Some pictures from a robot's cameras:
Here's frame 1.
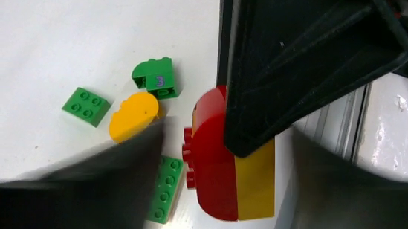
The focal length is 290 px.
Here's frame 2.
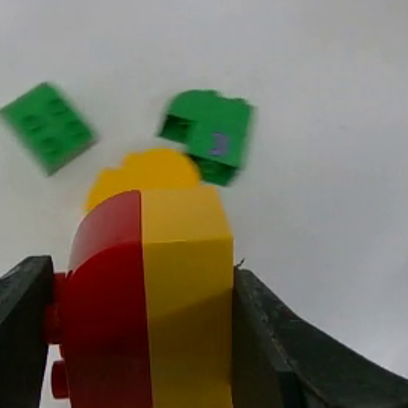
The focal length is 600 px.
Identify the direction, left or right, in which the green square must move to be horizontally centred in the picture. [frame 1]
right
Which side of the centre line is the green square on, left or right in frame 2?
left
